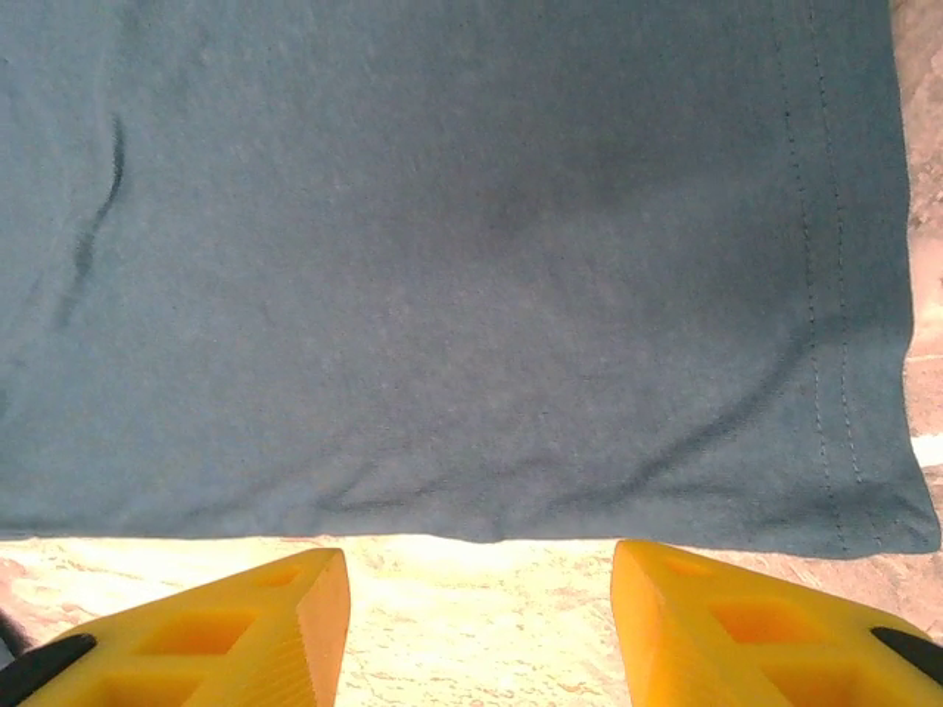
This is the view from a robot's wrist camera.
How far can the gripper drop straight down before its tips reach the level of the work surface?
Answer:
~6.5 centimetres.
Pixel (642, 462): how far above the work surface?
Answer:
~0.0 centimetres.
